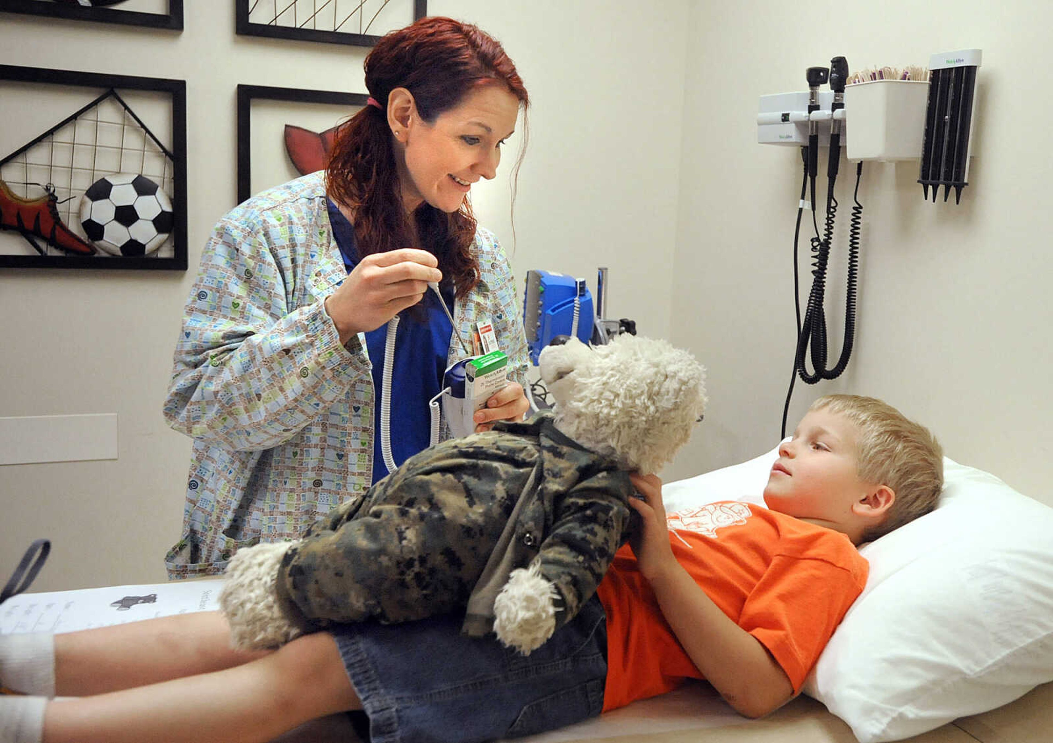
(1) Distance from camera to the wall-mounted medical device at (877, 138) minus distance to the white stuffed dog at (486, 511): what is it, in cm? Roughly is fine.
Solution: About 51cm further away.
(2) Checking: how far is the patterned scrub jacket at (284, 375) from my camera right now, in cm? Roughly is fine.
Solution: I'd say 166cm.
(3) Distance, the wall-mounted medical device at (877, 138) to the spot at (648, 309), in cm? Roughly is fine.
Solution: It comes to 92cm.
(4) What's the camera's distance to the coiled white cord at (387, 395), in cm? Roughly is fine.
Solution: The camera is 180cm from the coiled white cord at (387, 395).
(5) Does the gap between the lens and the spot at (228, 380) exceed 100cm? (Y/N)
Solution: Y
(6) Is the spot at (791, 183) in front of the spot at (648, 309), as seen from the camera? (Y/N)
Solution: Y
